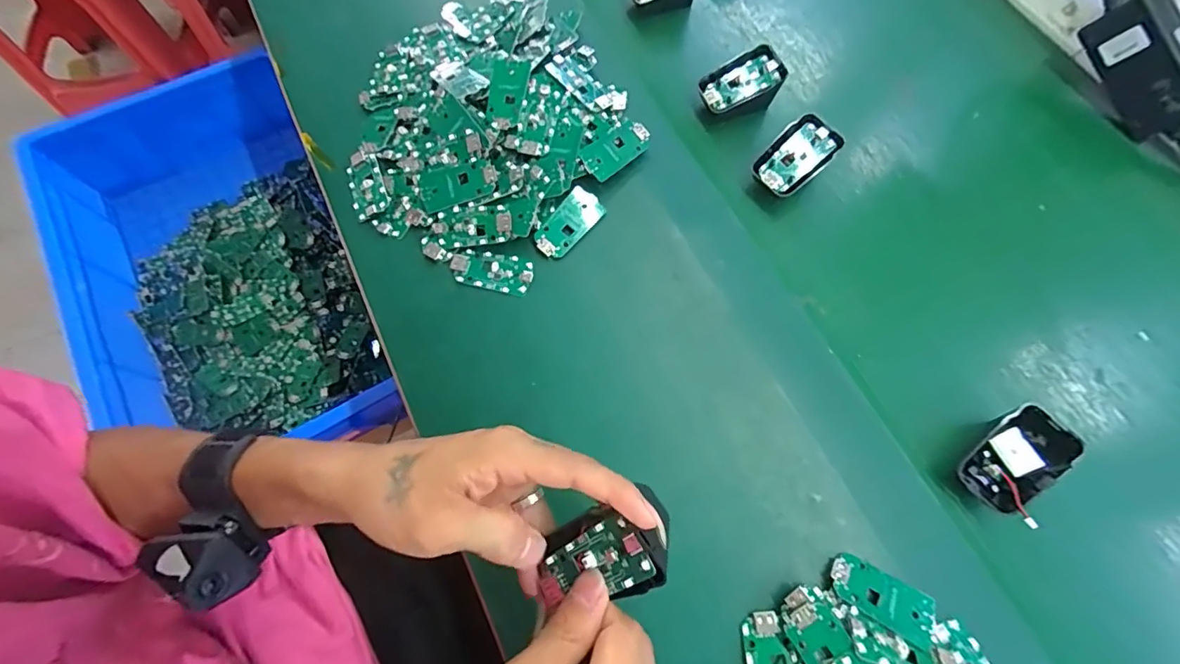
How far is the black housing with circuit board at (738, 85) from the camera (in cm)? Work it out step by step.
Edge pixels: (705, 108), (786, 67)
Real size ≈ 8.2 cm
Size in pixels = √((786 - 705)² + (108 - 67)²) = 91 px
Focal length ≈ 500 px
Distance = focal length · real size / size in pixels = 500 · 8.2 / 91 = 45.1 cm
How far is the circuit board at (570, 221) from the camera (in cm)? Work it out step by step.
Edge pixels: (595, 194), (543, 254)
Real size ≈ 6.4 cm
Size in pixels = √((595 - 543)² + (254 - 194)²) = 79 px
Distance = focal length · real size / size in pixels = 500 · 6.4 / 79 = 40.5 cm
